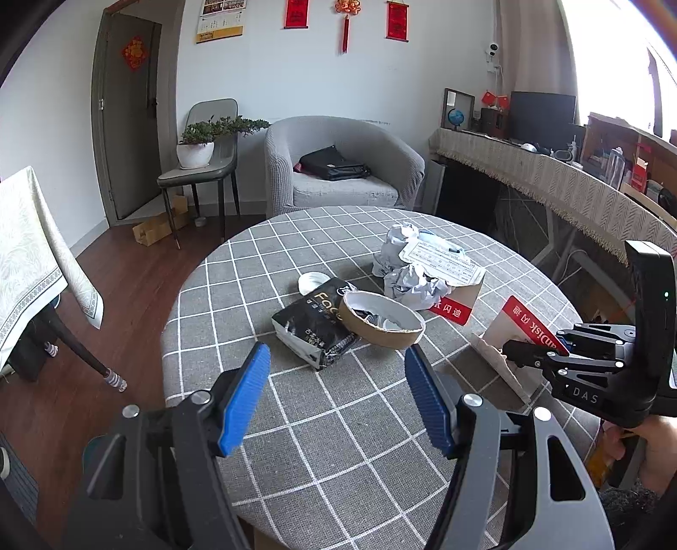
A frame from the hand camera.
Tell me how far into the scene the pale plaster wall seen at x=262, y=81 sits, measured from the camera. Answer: roughly 46.9 in
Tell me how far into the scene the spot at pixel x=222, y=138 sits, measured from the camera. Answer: roughly 49.2 in
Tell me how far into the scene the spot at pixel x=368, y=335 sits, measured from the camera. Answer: roughly 6.9 in
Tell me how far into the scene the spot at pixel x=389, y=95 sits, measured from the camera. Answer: roughly 51.6 in
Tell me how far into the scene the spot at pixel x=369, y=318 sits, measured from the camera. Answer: roughly 7.8 in
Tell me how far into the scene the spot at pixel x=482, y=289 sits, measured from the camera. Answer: roughly 10.7 in
